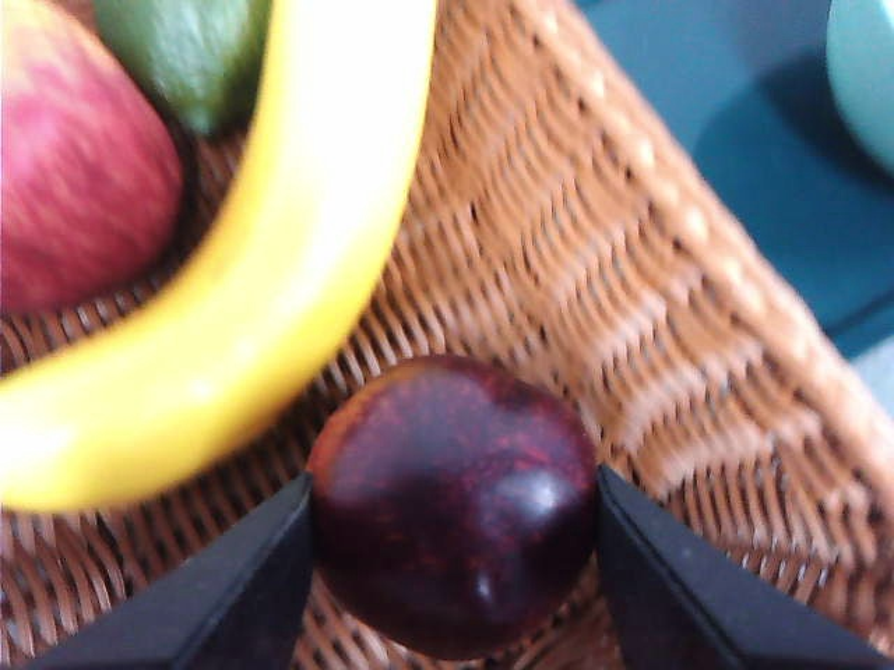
<question>Suppose the picture is drawn on a screen starting at its top row. Which shows up first, the red fruit @ (77,155) or the plum?</question>
<answer>the red fruit</answer>
<question>If the two objects switched spots, which would shift right in the camera's view, the red fruit @ (77,155) or the yellow banana?</question>
<answer>the red fruit</answer>
<question>In a mirrored copy of this image, which would be further left, the plum or the red fruit @ (77,155)?</question>
<answer>the plum</answer>
<question>If this photo were mirrored horizontally, on which side of the gripper would the yellow banana appear, left or right?</question>
<answer>right</answer>
<question>A robot reported the plum as the more distant object compared with the green fruit @ (197,48). Was that report accurate?</question>
<answer>no</answer>
